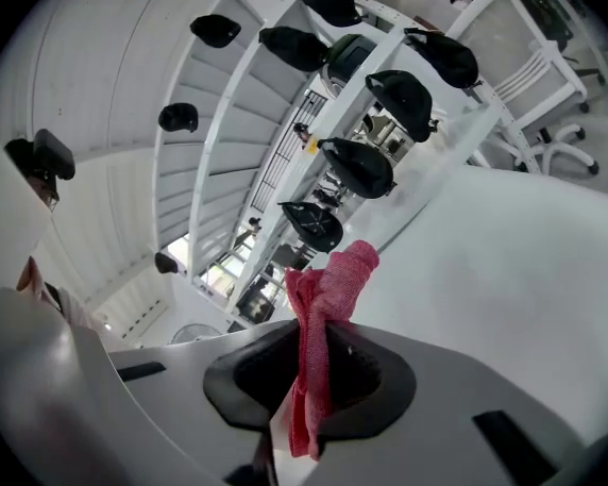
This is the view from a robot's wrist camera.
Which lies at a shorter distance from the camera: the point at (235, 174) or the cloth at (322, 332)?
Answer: The cloth at (322, 332).
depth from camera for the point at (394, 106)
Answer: 31.2 centimetres.
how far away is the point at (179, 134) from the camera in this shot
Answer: 74.6 centimetres.
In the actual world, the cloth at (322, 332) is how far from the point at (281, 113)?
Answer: 122.4 centimetres.
